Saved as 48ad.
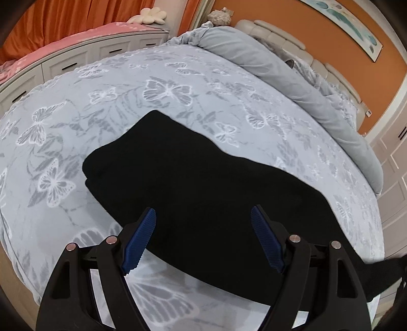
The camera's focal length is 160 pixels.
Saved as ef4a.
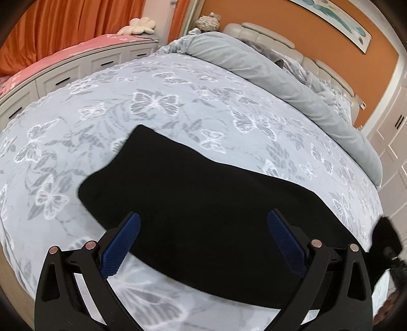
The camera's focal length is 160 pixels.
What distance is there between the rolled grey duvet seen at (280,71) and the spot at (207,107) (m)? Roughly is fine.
About 0.69 m.
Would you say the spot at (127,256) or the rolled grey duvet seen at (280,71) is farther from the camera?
The rolled grey duvet seen at (280,71).
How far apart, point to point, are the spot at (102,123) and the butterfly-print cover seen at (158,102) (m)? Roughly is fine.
About 0.15 m.
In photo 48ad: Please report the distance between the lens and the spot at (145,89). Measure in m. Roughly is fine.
About 0.31 m.
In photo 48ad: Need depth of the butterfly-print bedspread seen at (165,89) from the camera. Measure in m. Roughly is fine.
About 0.34 m.
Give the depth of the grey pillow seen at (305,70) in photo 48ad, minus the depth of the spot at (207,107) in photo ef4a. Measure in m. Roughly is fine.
0.49 m.
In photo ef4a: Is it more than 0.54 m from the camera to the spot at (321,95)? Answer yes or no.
Yes.
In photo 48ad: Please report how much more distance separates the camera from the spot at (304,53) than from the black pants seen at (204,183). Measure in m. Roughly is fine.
About 0.87 m.
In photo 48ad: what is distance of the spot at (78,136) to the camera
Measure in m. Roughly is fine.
About 0.19 m.
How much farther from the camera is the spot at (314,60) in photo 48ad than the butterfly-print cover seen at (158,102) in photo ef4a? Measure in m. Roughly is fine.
0.73 m.
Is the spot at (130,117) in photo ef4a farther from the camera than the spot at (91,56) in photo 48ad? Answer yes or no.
No.
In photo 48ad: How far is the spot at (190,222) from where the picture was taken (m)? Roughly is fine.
About 0.16 m.
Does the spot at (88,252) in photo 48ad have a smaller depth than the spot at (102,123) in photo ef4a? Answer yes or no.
Yes.
